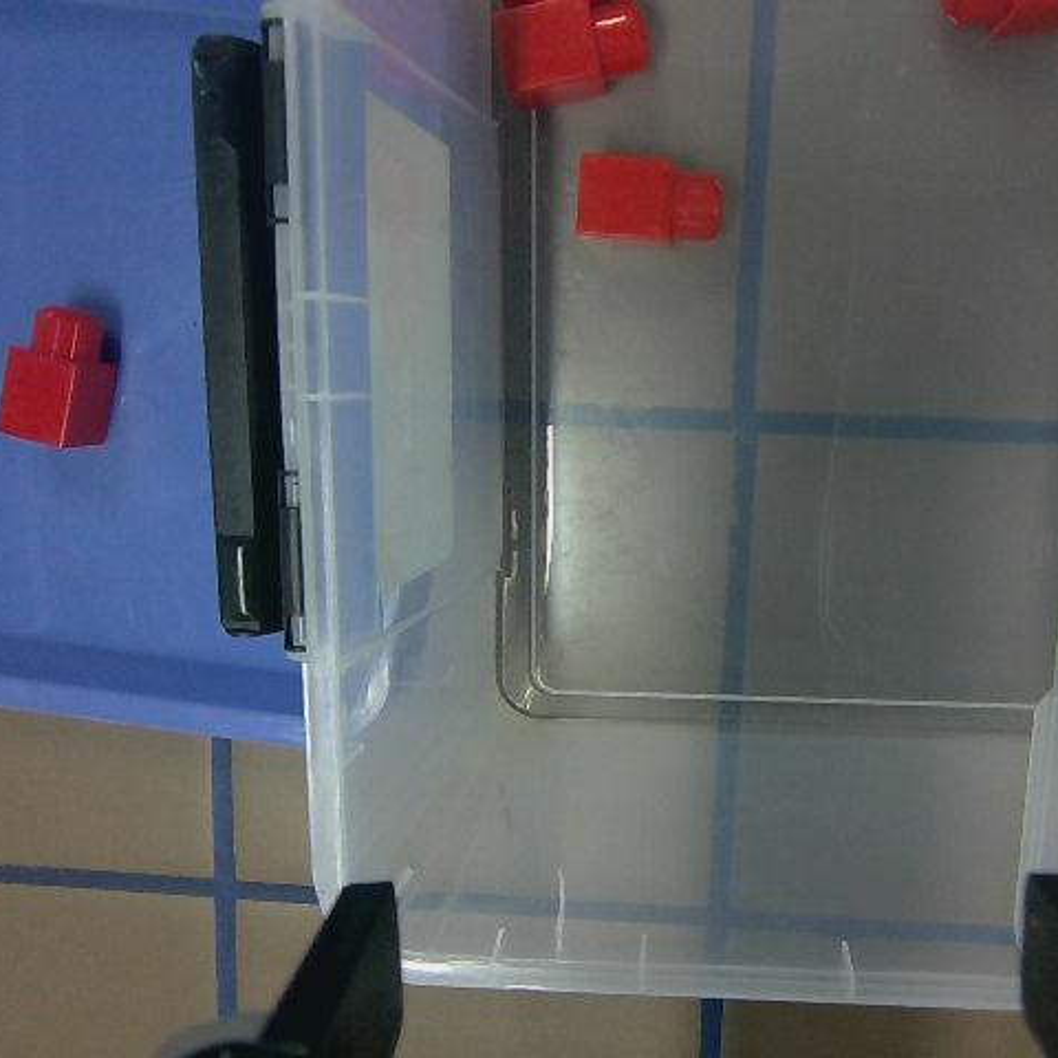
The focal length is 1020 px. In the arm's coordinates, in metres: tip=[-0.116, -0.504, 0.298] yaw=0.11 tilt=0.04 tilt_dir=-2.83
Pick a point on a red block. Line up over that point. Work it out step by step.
Red block: pixel (58, 384)
Where the gripper would land: (685, 579)
Error right in the picture ≈ -0.266 m
Error up in the picture ≈ 0.091 m
Picture right, in the arm's axes = (cos(yaw), sin(yaw)) = (cos(0.11), sin(0.11)) = (0.994, 0.110)
Picture up, in the arm's axes = (-sin(yaw), cos(yaw)) = (-0.110, 0.994)
Move = error right × picture right + error up × picture up = -0.266 × (0.994, 0.110) + 0.091 × (-0.110, 0.994) = (-0.274, 0.061) m
New position = tip + move = (-0.116, -0.504) + (-0.274, 0.061) = (-0.390, -0.443) m
Distance to move = √((-0.274)² + 0.061²) = 0.281 m
Already lined up (within 0.02 m)? 0.281 ≥ 0.02, so no
